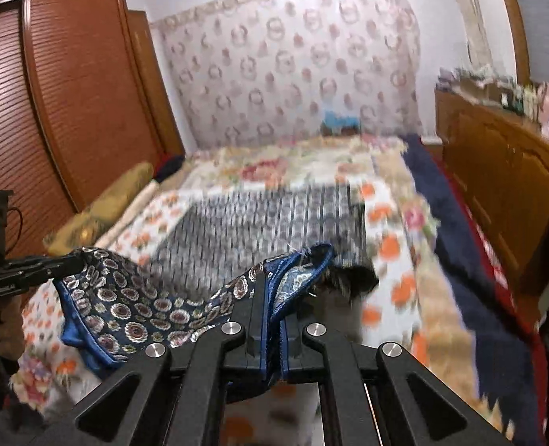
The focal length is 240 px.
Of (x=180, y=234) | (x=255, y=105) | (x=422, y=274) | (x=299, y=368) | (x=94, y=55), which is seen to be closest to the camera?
(x=299, y=368)

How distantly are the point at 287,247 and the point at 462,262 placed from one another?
0.523 m

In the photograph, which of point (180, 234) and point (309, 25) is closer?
point (180, 234)

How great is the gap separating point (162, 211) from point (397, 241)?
0.454m

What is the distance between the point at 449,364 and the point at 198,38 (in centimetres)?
260.9

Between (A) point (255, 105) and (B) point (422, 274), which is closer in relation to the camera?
(B) point (422, 274)

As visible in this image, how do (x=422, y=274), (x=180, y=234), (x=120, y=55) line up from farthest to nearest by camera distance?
1. (x=120, y=55)
2. (x=422, y=274)
3. (x=180, y=234)

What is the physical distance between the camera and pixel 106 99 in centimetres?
93.7

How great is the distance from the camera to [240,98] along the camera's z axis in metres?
2.014

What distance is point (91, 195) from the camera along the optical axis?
35.80 inches

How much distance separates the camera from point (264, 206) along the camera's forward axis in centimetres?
35.6

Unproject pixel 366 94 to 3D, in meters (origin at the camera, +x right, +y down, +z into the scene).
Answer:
(0.783, -1.077, 1.752)

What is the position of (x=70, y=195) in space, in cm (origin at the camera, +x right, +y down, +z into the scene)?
(-90.8, -11.4, 80.1)

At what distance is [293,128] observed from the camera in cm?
209.7

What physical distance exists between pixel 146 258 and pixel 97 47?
1293 millimetres

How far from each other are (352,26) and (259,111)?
115.8 cm

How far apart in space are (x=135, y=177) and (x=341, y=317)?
530mm

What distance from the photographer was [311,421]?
0.138 metres

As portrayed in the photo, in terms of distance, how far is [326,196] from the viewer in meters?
0.333

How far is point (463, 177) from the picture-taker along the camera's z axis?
4.537 feet

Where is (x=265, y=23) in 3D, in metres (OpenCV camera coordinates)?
(-0.067, -1.678, 1.551)

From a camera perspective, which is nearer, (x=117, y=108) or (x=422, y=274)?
(x=422, y=274)

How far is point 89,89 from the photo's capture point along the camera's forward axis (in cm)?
80.9
